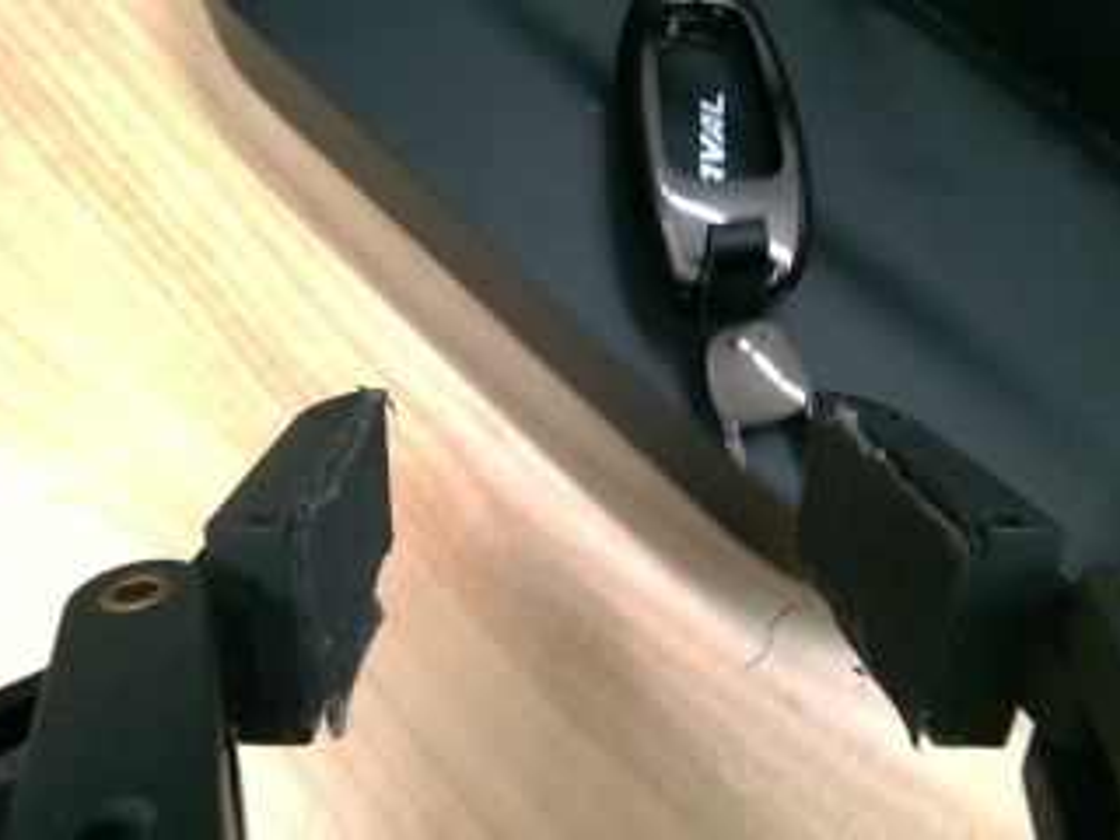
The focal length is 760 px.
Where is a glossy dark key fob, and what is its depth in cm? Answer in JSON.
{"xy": [708, 117], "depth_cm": 18.6}
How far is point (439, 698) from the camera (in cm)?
14.3
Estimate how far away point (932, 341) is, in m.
0.172
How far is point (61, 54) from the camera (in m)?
0.192
